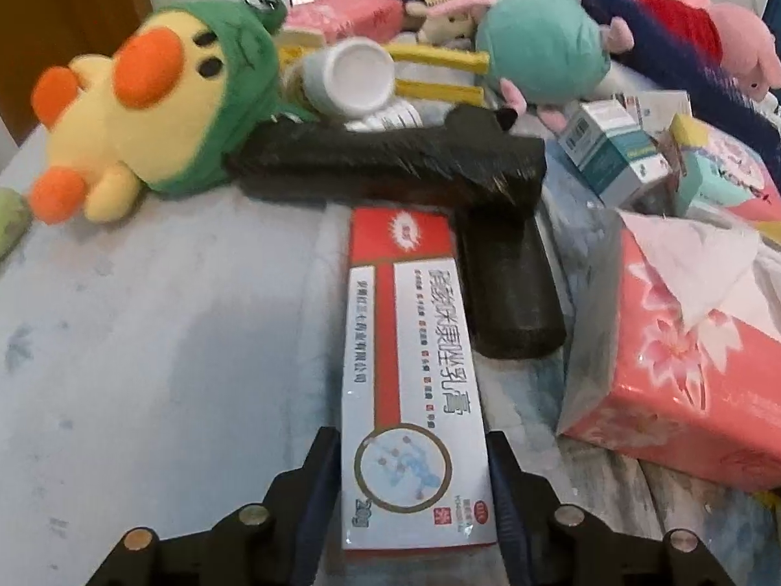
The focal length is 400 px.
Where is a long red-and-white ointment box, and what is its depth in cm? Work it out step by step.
Pixel: (411, 379)
Edges: (342, 380), (475, 378)
Size in pixels = √((475 − 342)² + (380 − 378)²) = 133 px
Actual size ≈ 4.2 cm
Distance = focal length × actual size ÷ size in pixels = 400 × 4.2 ÷ 133 = 12.6 cm
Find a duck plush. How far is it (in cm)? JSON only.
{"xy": [148, 107], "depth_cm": 14.2}
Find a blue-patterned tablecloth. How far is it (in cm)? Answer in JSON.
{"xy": [116, 367], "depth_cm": 15.3}
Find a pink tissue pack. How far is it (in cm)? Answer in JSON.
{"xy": [699, 353], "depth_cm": 10.4}
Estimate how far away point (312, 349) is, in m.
0.160
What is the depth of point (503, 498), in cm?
9.3
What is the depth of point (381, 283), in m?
0.145
